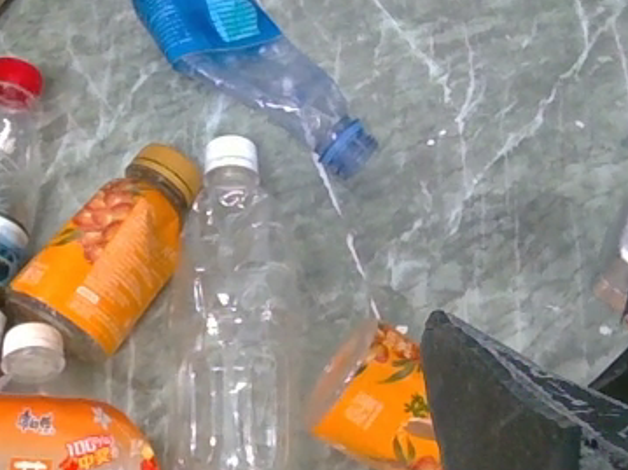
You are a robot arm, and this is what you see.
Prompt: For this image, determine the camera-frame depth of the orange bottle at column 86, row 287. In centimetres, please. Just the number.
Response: 36.2

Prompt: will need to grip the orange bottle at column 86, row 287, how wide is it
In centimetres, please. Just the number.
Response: 5.8

